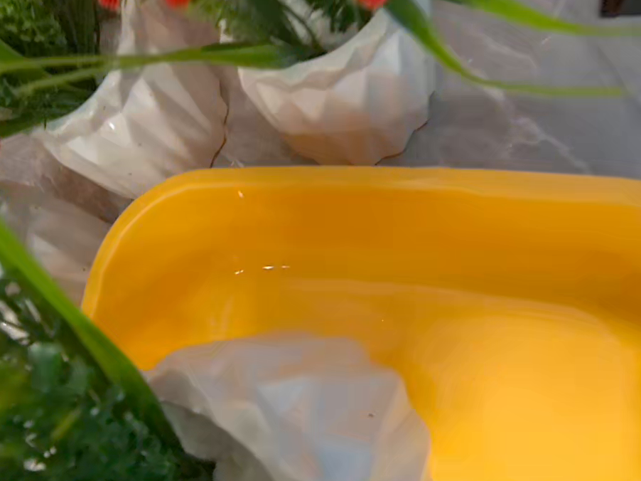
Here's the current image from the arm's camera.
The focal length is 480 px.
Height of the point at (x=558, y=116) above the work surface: 0 cm
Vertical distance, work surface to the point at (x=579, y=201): 7 cm
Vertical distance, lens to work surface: 23 cm
